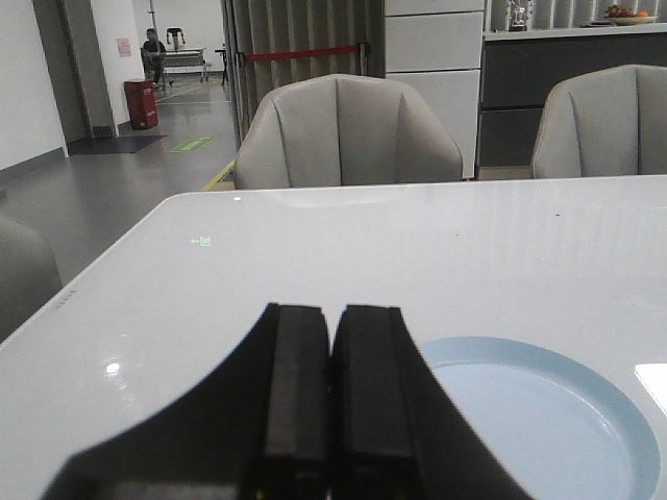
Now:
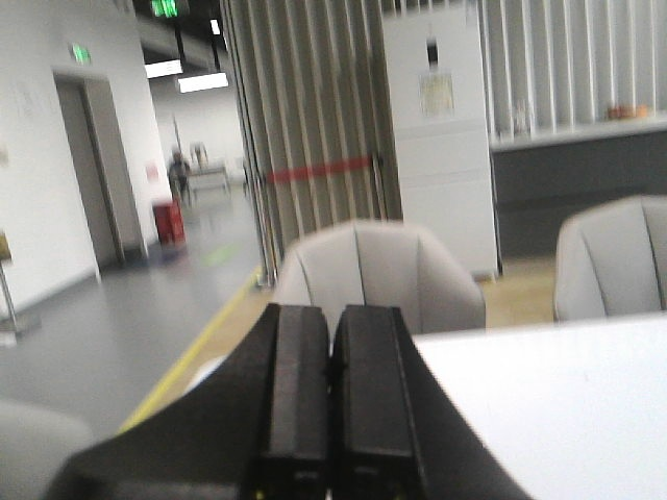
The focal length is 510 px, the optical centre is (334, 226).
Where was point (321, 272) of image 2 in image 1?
[297, 123]
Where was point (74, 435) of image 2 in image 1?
[27, 240]
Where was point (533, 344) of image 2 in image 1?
[507, 189]
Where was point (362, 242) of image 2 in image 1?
[342, 91]
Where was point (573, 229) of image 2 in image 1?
[563, 92]
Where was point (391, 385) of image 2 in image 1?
on the gripper
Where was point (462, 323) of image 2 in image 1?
[437, 181]
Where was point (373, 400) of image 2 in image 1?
on the gripper
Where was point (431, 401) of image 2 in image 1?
on the gripper
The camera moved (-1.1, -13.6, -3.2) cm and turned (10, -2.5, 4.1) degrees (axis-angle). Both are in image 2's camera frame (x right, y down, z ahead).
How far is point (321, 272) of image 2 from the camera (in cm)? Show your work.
Match in image 1: (297, 123)
Lens distortion: small
Corrected for the turn = (297, 123) rotated by (-10, 2.5, -4.1) degrees = (316, 215)
Shift in y = 215 − 272 = -57 px
Pixels from centre = 215 − 226 = -11 px
Depth = (focal length × move down − pixels from centre × move ahead) ÷ shift = (510 × (-13.6) − (-11) × (-3.2)) ÷ (-57) = (-6936 − 35.2) ÷ (-57) = -6971.2 ÷ (-57) = 122.3 cm
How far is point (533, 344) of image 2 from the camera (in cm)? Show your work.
Match in image 1: (507, 189)
Lens distortion: small
Corrected for the turn = (507, 189) rotated by (-10, 2.5, -4.1) degrees = (532, 265)
Shift in y = 265 − 344 = -79 px
Pixels from centre = 265 − 226 = 39 px
Depth = (focal length × move down − pixels from centre × move ahead) ÷ shift = (510 × (-13.6) − 39 × (-3.2)) ÷ (-79) = (-6936 − (-124.8)) ÷ (-79) = -6811.2 ÷ (-79) = 86.2 cm
